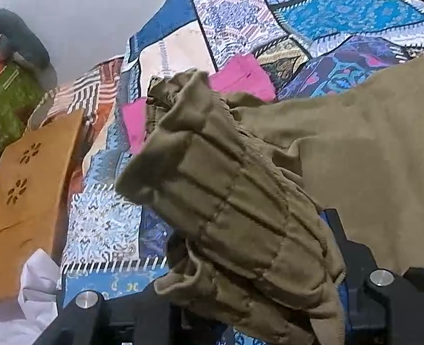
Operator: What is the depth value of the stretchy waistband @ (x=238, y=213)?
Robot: It's roughly 0.078 m from the lens.
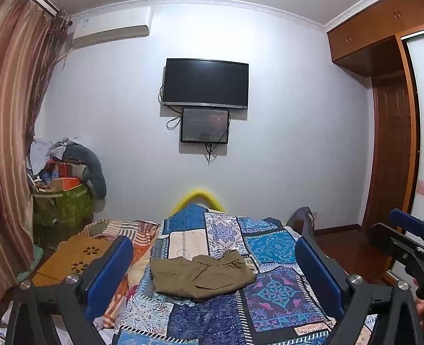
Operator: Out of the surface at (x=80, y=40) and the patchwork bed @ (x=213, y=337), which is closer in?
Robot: It's the patchwork bed @ (x=213, y=337).
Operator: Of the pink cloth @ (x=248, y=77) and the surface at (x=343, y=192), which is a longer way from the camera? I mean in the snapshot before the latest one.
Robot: That would be the pink cloth @ (x=248, y=77).
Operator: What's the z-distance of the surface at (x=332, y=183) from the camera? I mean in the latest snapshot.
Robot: The camera is 1.964 m from the surface at (x=332, y=183).
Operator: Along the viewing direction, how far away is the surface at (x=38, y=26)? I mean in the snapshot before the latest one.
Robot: 1.382 m.
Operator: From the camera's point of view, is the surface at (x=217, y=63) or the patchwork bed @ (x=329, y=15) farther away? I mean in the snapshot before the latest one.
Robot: The surface at (x=217, y=63) is further away.
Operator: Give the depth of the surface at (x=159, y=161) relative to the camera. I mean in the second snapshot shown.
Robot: Its depth is about 1.698 m.
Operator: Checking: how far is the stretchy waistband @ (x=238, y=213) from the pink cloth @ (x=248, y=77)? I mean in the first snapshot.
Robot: It comes to 0.470 m.
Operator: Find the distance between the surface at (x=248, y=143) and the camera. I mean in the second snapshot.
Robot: Roughly 1.772 m.
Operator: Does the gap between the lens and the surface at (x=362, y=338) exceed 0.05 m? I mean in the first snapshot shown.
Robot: yes
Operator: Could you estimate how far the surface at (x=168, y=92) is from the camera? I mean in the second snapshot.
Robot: Its depth is about 1.556 m.
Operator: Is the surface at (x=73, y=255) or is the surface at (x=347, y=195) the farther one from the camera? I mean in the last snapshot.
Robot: Looks like the surface at (x=347, y=195).
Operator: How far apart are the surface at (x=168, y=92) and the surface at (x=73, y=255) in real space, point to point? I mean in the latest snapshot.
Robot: Around 1.407 m, point to point.
